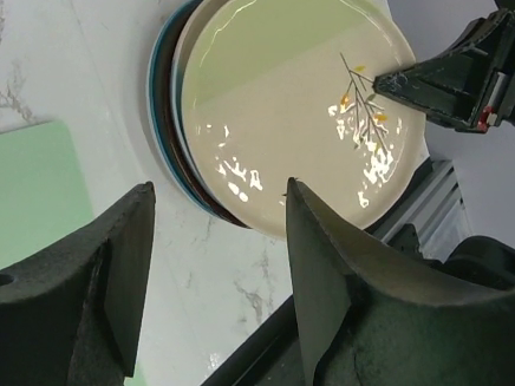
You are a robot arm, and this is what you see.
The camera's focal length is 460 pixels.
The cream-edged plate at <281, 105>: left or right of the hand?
right

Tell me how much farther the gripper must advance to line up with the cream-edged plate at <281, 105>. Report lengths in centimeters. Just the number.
17.7

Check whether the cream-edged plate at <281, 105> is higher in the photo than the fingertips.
yes

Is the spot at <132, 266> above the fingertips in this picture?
no

